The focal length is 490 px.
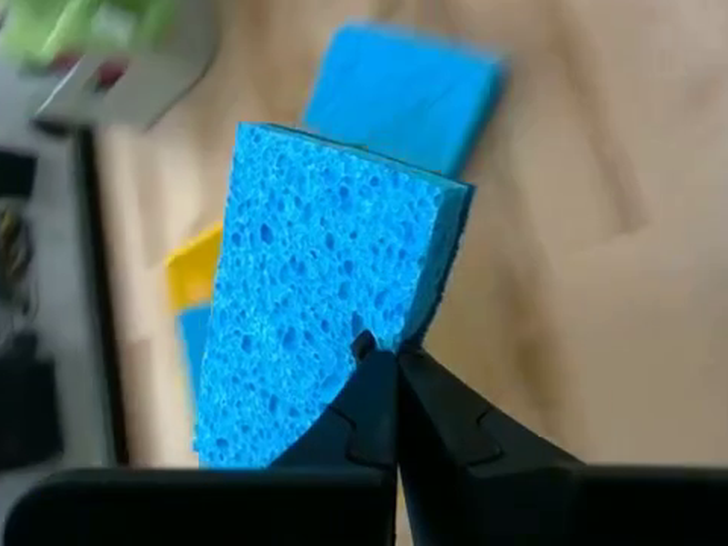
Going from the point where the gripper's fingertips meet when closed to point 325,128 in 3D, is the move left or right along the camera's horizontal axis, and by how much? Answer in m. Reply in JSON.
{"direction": "left", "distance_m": 0.028}

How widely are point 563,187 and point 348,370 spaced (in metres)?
0.147

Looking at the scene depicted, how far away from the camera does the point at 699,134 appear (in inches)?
7.23

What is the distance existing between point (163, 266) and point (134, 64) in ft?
0.486

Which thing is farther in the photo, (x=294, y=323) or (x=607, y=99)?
(x=607, y=99)

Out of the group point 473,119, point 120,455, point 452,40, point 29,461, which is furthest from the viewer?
point 29,461

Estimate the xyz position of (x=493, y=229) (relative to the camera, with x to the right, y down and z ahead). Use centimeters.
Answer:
(5.9, -2.0, 22.8)

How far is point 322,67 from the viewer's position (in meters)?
0.276

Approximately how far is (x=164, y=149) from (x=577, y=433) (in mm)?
353

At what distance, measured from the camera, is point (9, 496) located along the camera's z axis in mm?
2529

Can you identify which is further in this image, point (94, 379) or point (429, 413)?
point (94, 379)

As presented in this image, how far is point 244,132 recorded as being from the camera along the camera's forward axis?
123 mm

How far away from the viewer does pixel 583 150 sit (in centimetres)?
20.7

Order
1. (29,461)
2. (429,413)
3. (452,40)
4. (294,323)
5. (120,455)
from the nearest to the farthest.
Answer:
(429,413), (294,323), (452,40), (120,455), (29,461)

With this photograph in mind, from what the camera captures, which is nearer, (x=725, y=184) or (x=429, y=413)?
(x=429, y=413)

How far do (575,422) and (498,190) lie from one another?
10.6cm

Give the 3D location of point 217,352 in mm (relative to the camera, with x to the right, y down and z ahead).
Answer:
(-40, 21, 131)

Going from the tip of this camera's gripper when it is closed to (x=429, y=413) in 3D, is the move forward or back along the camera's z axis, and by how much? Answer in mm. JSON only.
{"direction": "back", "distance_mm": 36}

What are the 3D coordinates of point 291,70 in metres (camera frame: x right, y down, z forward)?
(-0.046, -0.129, 0.312)

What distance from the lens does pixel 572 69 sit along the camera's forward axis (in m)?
0.212

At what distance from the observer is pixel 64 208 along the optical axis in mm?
2347

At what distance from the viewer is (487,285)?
0.229 m

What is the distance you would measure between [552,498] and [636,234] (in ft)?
0.598

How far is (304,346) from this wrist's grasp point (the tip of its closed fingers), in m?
0.022

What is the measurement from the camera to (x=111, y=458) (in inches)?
15.34

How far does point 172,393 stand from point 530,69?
0.323 meters

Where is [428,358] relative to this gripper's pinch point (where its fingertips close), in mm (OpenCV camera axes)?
(6, -3, -12)
